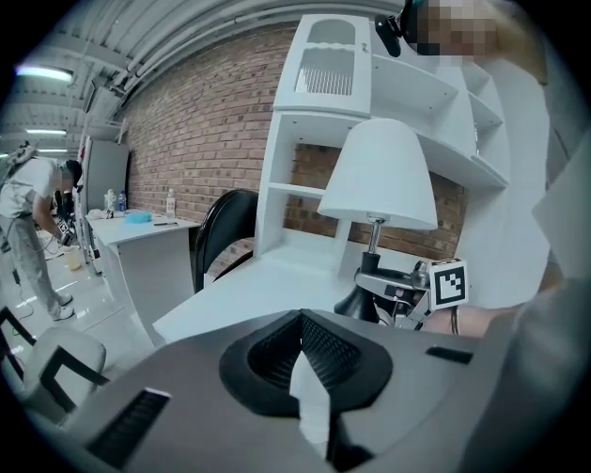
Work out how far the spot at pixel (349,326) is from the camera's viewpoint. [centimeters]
about 7.7 cm

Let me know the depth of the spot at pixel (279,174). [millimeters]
about 488 mm

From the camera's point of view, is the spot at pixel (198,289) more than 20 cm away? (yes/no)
yes

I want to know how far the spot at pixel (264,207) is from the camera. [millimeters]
about 438 mm

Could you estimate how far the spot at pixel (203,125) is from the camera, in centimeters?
about 73.8 cm

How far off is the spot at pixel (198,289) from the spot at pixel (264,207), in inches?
about 11.7 in

